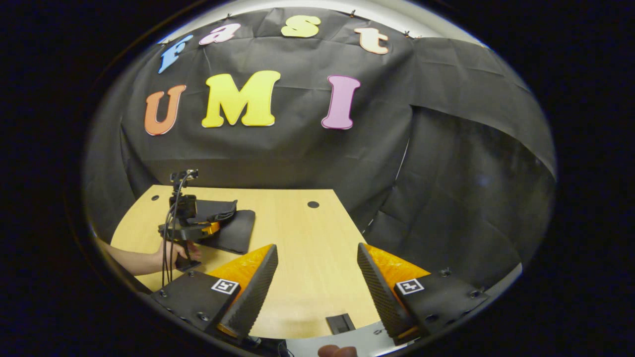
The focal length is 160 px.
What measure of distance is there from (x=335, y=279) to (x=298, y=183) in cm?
54.3

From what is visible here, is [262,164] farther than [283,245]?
Yes

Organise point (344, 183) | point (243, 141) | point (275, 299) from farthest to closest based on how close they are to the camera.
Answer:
1. point (344, 183)
2. point (243, 141)
3. point (275, 299)

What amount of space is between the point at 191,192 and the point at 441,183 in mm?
1270

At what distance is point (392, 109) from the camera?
724 mm

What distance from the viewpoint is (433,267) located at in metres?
0.59

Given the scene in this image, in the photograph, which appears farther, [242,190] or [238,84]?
[242,190]

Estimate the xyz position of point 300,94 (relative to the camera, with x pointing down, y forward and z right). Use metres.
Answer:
(-0.444, 0.604, -0.076)

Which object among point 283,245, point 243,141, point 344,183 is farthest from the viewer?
point 344,183

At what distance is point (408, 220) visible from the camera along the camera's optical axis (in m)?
0.80

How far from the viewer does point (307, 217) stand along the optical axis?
0.61 metres

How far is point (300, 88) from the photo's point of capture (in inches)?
23.27

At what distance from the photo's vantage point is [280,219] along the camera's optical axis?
0.58 meters

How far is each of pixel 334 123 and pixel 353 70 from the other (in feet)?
1.16

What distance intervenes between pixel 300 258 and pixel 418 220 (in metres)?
0.69

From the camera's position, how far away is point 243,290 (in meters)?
0.07

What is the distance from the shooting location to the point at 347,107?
2.230 feet

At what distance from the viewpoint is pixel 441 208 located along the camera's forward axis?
61.4 cm

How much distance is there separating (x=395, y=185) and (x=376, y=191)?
128 mm

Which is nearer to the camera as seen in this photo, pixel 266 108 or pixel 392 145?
pixel 266 108

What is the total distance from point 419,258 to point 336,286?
2.234 feet

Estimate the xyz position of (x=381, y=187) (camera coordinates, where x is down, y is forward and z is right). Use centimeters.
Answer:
(3.6, 90.7, 38.4)

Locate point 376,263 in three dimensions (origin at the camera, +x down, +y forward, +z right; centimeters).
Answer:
(7.1, 10.2, 4.5)
